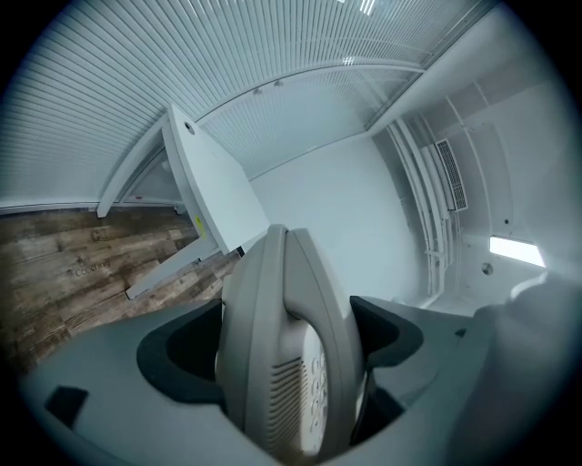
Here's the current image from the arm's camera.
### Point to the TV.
No TV in view.

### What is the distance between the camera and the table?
414 mm.

